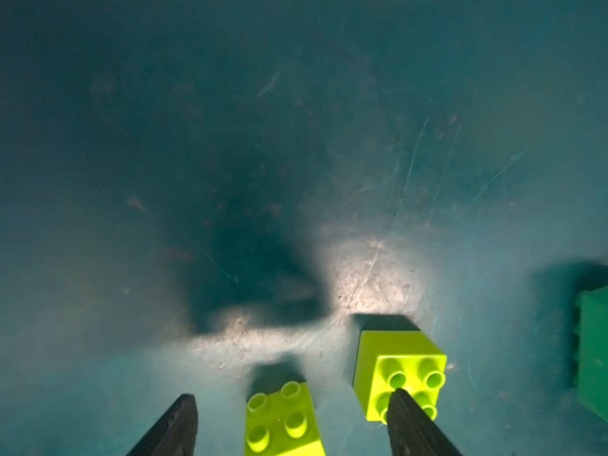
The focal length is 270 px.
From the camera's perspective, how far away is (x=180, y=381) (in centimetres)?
12.3

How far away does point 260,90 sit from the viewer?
0.103 meters

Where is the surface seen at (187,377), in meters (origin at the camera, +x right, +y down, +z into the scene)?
(-0.055, 0.065, 0.123)

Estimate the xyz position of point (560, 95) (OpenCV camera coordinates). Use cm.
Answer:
(10.7, -5.1, 12.2)

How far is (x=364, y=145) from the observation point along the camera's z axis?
0.114 metres

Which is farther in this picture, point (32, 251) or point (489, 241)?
point (489, 241)

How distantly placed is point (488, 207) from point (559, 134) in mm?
40

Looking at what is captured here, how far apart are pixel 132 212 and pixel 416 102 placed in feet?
0.391

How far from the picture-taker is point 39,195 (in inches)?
3.86

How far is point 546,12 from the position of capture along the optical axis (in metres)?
0.114

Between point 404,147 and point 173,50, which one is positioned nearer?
point 173,50

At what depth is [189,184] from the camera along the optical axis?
10.6cm

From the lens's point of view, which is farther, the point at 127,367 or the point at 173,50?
the point at 127,367

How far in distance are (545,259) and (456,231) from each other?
5.1 centimetres

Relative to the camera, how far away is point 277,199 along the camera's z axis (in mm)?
113

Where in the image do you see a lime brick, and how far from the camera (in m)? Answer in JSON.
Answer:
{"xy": [282, 427], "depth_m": 0.113}

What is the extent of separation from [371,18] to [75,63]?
0.105m

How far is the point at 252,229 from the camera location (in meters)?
0.114
